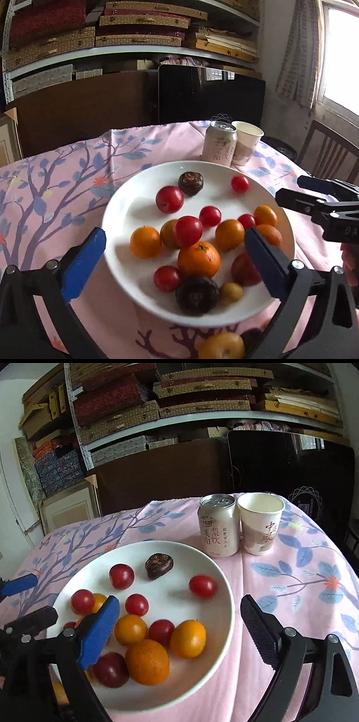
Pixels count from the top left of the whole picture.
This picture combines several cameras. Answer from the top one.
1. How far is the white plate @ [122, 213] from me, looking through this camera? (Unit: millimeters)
212 millimeters.
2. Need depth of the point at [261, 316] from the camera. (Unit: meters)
0.131 meters.
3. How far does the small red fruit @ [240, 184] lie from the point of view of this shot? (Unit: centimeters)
26.7 centimeters.
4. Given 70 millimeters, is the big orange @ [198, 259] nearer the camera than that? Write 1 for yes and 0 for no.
0
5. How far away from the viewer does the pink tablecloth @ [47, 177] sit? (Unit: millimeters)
275 millimeters.
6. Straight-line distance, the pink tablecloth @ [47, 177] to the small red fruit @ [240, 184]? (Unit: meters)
0.372 meters.
